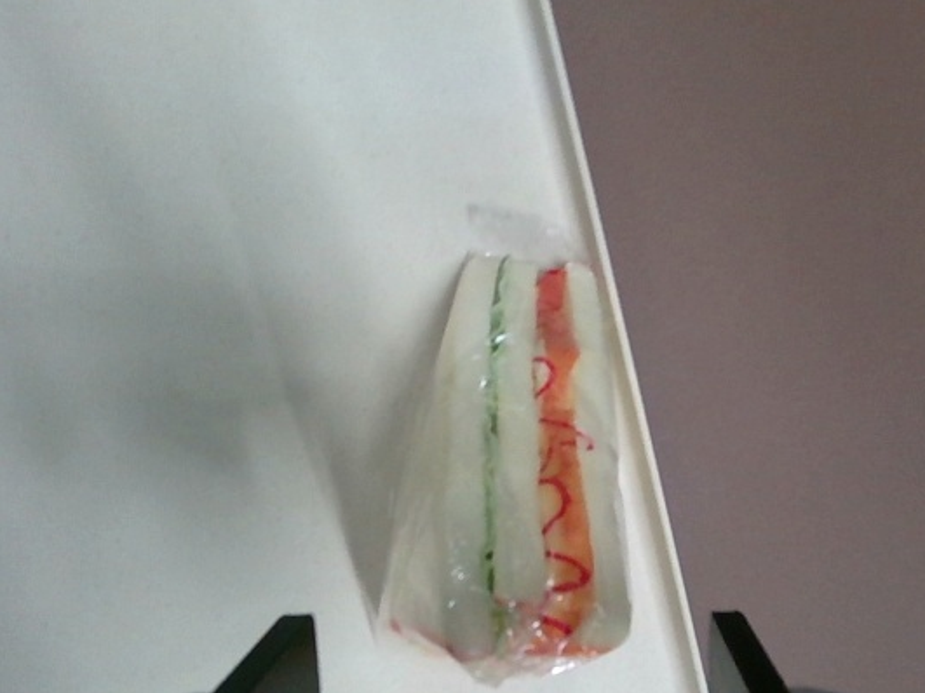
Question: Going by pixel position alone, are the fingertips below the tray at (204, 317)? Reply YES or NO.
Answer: YES

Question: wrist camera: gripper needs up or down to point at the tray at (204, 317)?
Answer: up

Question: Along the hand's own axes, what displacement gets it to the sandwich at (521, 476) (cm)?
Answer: left: 0.2, then up: 2.2, then forward: 4.5

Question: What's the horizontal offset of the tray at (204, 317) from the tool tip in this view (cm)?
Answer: left: 10.5

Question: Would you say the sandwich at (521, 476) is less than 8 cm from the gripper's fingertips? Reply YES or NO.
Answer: YES

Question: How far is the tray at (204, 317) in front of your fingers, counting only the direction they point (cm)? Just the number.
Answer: 6.7

